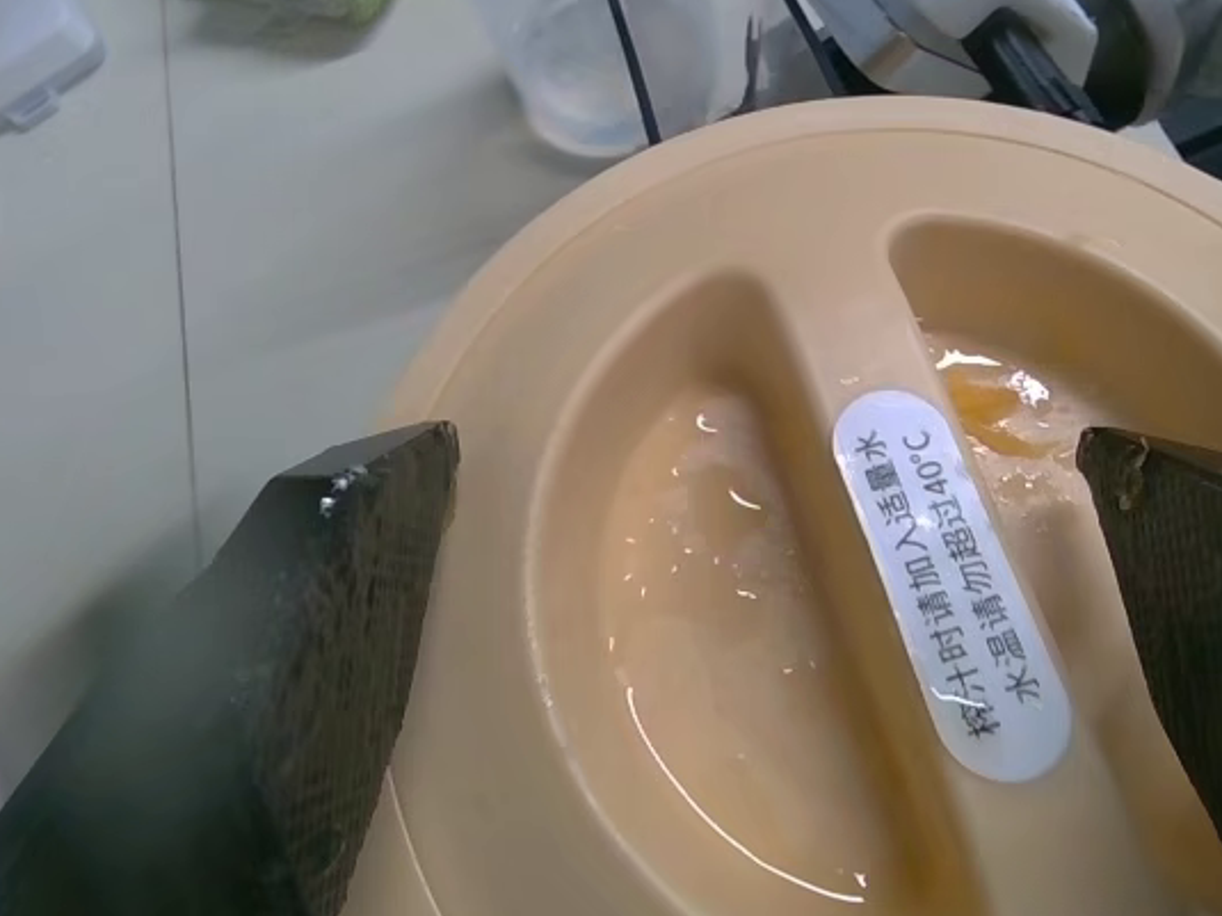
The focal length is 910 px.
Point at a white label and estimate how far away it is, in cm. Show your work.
Pixel: (955, 581)
Opposite edges: (885, 392), (1029, 780)
Apparent size = √((1029 − 885)² + (780 − 392)²) = 414 px
Actual size ≈ 4.1 cm
Depth = focal length × actual size ÷ apparent size = 910 × 4.1 ÷ 414 = 9.0 cm
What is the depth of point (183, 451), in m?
0.348
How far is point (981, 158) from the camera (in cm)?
11.8
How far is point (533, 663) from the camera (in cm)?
9.3
